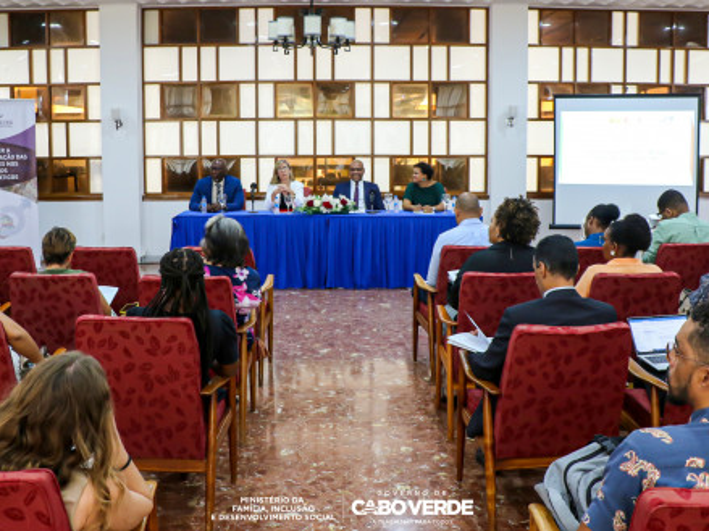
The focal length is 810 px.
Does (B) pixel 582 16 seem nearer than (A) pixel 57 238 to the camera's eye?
No

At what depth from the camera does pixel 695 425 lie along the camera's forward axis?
1.58 metres

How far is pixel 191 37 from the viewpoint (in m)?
9.88

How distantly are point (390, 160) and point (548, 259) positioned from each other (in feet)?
23.5

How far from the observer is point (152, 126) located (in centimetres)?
1000

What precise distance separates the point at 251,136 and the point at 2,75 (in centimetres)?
315

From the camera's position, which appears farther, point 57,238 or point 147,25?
point 147,25

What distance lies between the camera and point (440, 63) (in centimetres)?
995

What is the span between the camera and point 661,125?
942 centimetres

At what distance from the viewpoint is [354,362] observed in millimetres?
5356

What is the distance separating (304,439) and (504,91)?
680cm

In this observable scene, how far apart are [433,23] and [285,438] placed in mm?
7168

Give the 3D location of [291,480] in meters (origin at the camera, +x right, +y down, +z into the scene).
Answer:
(-0.27, 0.91, 3.44)

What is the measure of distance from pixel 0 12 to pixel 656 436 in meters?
10.2

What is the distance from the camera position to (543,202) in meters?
10.2

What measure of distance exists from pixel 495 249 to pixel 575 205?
233 inches

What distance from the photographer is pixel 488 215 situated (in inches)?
398

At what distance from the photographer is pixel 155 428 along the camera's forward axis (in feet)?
9.27

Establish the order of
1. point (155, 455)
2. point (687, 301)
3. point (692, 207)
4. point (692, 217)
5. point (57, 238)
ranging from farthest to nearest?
1. point (692, 207)
2. point (692, 217)
3. point (687, 301)
4. point (57, 238)
5. point (155, 455)

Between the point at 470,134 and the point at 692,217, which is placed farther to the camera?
the point at 470,134

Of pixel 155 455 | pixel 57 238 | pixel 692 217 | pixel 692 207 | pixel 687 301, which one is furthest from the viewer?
pixel 692 207

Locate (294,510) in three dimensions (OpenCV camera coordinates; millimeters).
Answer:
(-232, 953, 3151)

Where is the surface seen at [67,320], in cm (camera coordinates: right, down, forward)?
(-132, 25, 372)
